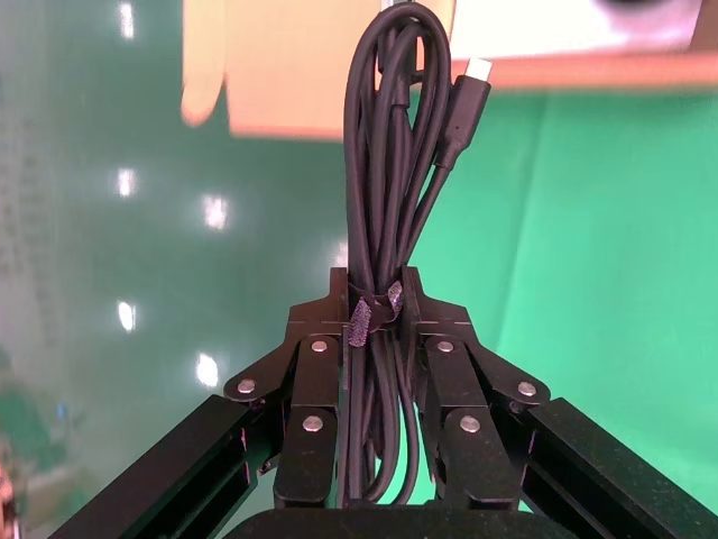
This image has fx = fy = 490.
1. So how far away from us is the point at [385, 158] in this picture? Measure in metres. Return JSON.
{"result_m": 0.142}
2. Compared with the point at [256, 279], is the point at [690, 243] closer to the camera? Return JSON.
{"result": true}
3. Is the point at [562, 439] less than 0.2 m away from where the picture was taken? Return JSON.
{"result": true}
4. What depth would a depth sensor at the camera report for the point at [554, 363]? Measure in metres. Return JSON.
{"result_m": 0.349}
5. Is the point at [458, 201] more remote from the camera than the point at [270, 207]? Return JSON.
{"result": false}
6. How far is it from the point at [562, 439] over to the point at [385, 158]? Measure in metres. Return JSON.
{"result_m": 0.087}
